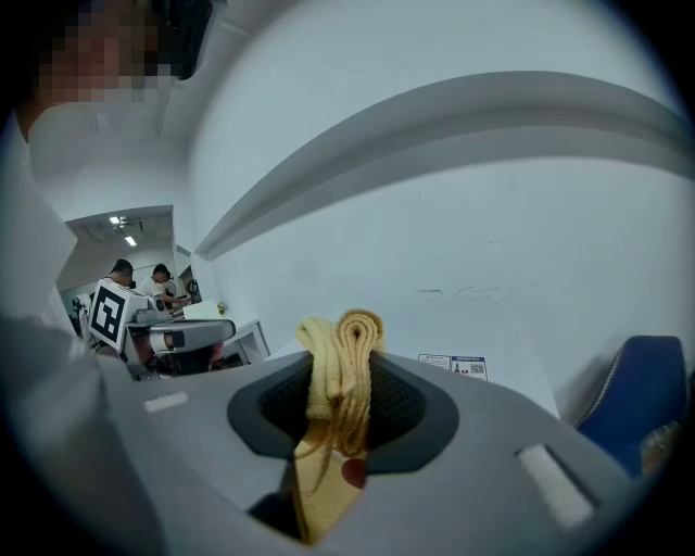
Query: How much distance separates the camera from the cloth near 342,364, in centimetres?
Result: 8.2
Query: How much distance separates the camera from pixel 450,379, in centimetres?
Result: 6.2
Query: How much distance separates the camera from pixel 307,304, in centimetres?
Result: 79.2
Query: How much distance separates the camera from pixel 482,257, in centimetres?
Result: 37.1
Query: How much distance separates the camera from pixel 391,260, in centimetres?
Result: 51.9
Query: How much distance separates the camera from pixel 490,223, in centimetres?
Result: 34.1
